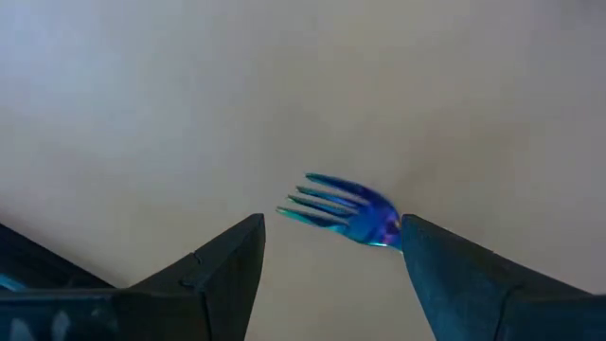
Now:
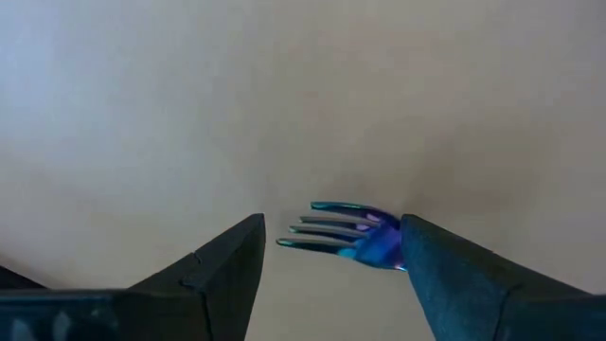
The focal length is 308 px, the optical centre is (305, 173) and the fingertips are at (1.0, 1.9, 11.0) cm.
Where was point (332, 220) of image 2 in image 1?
[325, 193]
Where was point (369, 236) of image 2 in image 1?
[360, 213]
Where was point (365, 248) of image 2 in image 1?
[355, 225]
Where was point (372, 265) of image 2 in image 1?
[362, 239]
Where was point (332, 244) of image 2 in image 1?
[325, 219]
